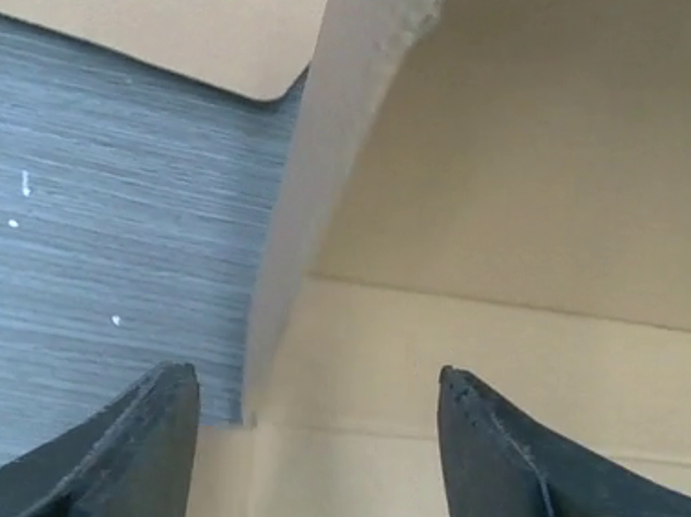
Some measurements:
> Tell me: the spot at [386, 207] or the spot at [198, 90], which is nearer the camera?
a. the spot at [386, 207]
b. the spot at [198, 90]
a. the spot at [386, 207]
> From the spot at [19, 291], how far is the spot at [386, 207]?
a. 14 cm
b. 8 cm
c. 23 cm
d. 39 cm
a. 14 cm
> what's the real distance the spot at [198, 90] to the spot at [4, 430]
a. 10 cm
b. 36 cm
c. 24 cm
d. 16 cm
d. 16 cm
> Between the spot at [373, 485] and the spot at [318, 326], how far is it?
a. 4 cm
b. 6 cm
b. 6 cm
